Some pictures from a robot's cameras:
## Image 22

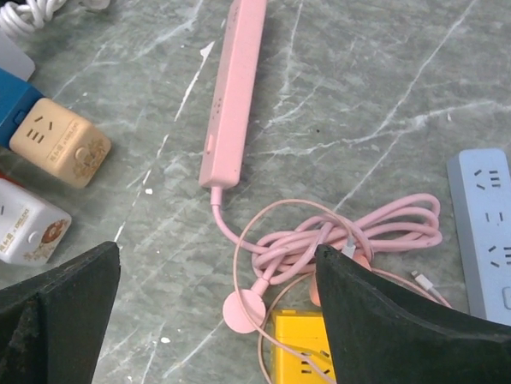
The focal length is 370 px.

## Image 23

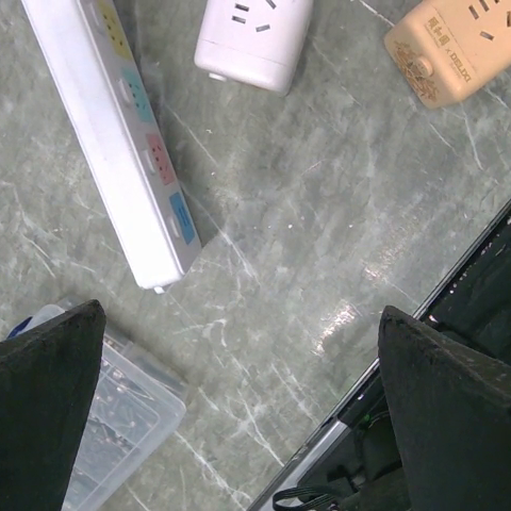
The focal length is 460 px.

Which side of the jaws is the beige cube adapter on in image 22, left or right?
Left
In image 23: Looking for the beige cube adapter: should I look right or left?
Right
